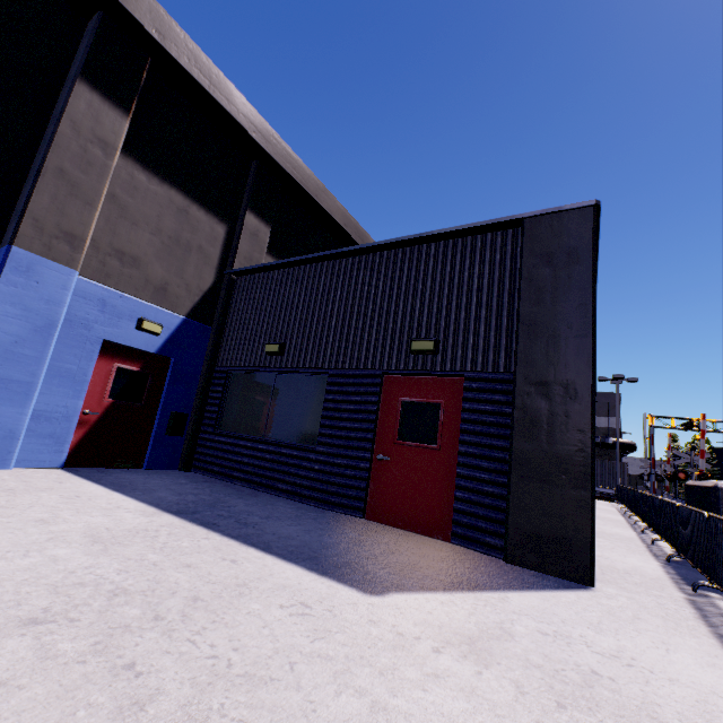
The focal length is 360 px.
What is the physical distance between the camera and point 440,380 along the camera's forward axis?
6035mm

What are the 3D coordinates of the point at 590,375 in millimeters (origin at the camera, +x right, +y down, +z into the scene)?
(2956, 182, 4672)

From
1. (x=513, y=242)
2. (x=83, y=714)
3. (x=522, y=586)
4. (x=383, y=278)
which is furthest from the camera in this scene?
(x=383, y=278)

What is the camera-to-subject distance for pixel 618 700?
2.13m

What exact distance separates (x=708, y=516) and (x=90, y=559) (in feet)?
23.0

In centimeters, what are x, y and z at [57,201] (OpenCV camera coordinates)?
(-535, -281, 635)

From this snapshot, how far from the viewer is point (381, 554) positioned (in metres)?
4.31

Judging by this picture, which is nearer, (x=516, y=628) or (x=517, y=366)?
(x=516, y=628)

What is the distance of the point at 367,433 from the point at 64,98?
8.06 metres

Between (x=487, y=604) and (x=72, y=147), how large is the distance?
938 centimetres

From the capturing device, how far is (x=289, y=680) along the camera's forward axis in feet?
6.21

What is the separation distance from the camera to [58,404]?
6.55 meters

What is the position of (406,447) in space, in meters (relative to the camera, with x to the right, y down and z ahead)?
(0.74, 1.44, 6.03)

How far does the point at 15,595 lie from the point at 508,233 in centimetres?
693

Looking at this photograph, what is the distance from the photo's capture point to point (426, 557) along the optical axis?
444 centimetres

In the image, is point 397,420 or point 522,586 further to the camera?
point 397,420

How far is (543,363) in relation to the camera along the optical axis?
4992 mm

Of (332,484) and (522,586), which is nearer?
(522,586)

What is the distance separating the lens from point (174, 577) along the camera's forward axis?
2883mm

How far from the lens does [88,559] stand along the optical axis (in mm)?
2980

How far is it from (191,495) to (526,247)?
667cm

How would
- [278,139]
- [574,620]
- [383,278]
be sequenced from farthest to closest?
1. [278,139]
2. [383,278]
3. [574,620]

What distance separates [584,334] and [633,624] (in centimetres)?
319
